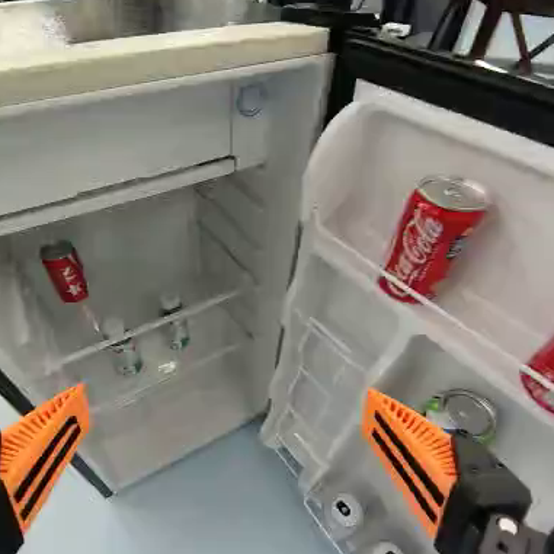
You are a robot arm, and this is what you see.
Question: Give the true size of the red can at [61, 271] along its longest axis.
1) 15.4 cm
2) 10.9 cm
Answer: 2

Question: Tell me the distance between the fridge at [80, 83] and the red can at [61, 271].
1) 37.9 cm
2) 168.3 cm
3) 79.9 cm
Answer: 1

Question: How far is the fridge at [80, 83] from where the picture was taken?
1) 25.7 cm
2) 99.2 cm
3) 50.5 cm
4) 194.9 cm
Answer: 1

